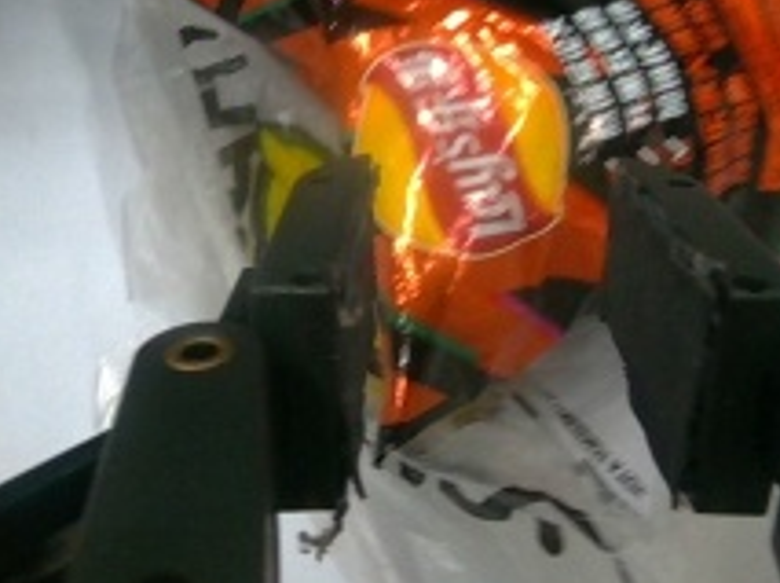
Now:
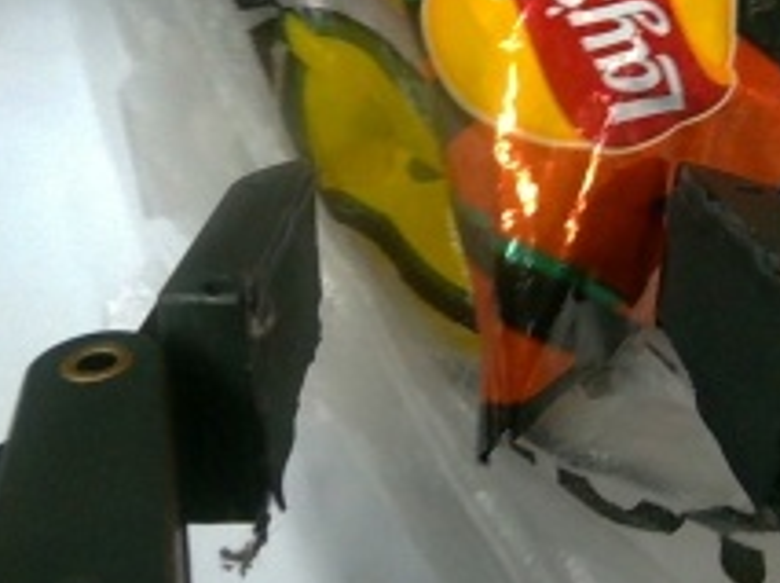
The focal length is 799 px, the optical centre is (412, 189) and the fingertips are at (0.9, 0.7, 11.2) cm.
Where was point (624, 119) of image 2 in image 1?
[482, 235]
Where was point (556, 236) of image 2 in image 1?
[433, 313]
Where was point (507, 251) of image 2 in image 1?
[398, 321]
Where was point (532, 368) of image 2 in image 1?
[412, 400]
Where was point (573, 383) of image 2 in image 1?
[444, 414]
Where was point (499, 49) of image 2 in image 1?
[402, 183]
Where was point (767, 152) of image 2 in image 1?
[587, 258]
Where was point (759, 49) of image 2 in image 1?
[583, 189]
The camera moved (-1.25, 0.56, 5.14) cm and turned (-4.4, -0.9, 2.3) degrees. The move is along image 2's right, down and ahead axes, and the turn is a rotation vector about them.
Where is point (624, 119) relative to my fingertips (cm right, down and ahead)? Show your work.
Same point in image 1: (482, 235)
Lens distortion: small
Without the rotation = (482, 235) rotated by (4.4, 0.9, -2.3) degrees = (495, 171)
Disparity in x = 495 - 624 = -129 px
Pixels from centre = 495 - 412 = 83 px
Depth = (focal length * move right - pixels from centre * move ahead) / disparity = (799 * (-1.25) - 83 * 5.14) / (-129) = (-998.75 - 426.62) / (-129) = -1425.37 / (-129) = 11.0 cm
Right of the camera = (x - centre x) * depth / focal length = (624 - 412) * 11.0 / 799 = 2.9 cm
Down from the camera = (y - centre y) * depth / focal length = (119 - 189) * 11.0 / 799 = -1.0 cm
From the fingertips = (right, down, depth) - fingertips = (2.9, -1.0, 11.0) - (0.9, 0.7, 11.2) = (2.0, -1.7, -0.2) cm
Between the fingers? maybe
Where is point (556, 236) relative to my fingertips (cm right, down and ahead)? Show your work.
Same point in image 1: (433, 313)
Lens distortion: small
Without the rotation = (433, 313) rotated by (4.4, 0.9, -2.3) degrees = (449, 250)
Disparity in x = 449 - 556 = -107 px
Pixels from centre = 449 - 412 = 37 px
Depth = (focal length * move right - pixels from centre * move ahead) / disparity = (799 * (-1.25) - 37 * 5.14) / (-107) = (-998.75 - 190.18) / (-107) = -1188.93 / (-107) = 11.1 cm
Right of the camera = (x - centre x) * depth / focal length = (556 - 412) * 11.1 / 799 = 2.0 cm
Down from the camera = (y - centre y) * depth / focal length = (236 - 189) * 11.1 / 799 = 0.7 cm
From the fingertips = (right, down, depth) - fingertips = (2.0, 0.7, 11.1) - (0.9, 0.7, 11.2) = (1.1, 0.0, -0.1) cm
Between the fingers? yes
